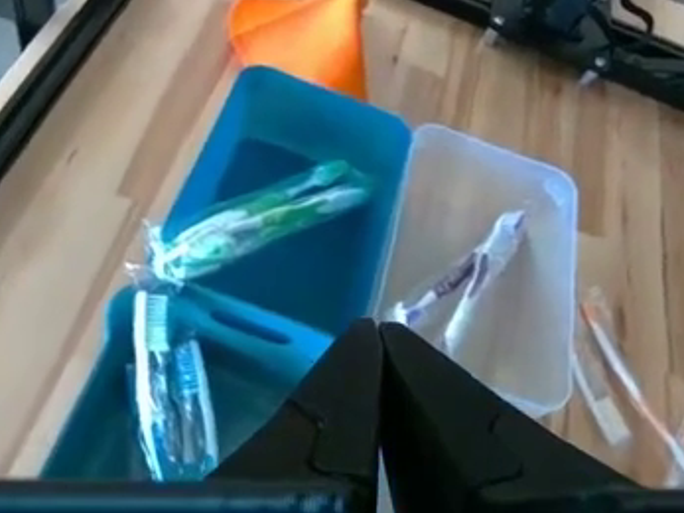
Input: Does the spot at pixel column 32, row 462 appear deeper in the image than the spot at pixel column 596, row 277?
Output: No.
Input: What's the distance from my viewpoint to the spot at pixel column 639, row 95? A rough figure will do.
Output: It's 0.65 m away.
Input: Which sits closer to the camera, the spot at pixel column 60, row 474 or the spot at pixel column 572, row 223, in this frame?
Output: The spot at pixel column 60, row 474, by the look of it.
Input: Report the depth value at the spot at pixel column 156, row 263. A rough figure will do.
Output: The depth is 0.33 m.
